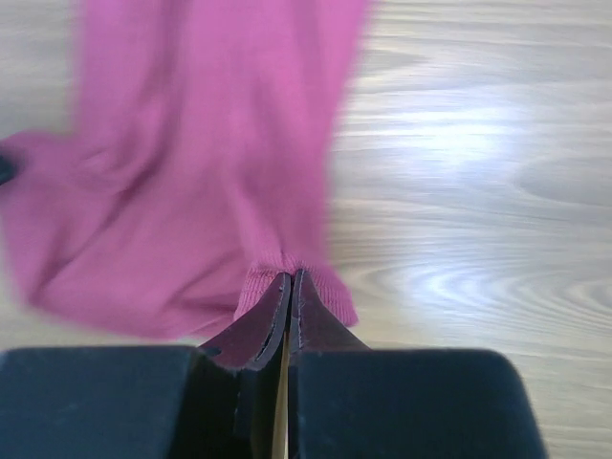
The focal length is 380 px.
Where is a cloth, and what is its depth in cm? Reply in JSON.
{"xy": [151, 222], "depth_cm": 24.2}
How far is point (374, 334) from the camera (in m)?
0.250
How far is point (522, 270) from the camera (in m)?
0.234
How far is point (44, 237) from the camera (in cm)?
23.9
